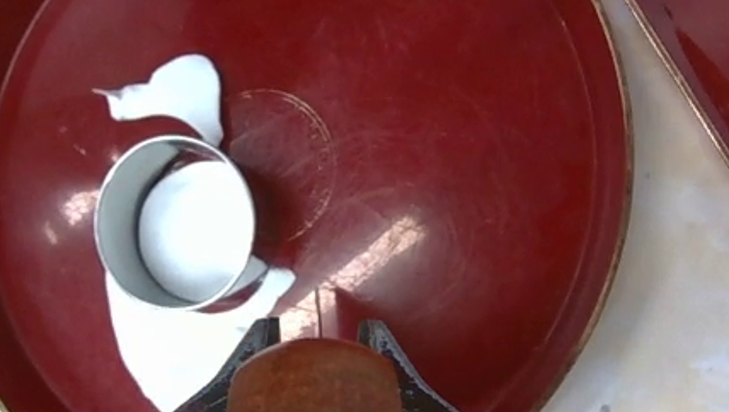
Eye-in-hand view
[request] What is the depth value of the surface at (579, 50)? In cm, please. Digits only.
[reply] 29.6
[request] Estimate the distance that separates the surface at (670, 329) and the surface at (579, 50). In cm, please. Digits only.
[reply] 11.5
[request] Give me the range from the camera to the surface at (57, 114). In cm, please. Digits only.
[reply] 34.3
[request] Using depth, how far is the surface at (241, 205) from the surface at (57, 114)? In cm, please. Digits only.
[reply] 10.5
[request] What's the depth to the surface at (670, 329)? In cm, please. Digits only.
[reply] 28.5
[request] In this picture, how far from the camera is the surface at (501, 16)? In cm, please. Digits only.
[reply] 30.6
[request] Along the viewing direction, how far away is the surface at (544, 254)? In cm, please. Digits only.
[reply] 29.3
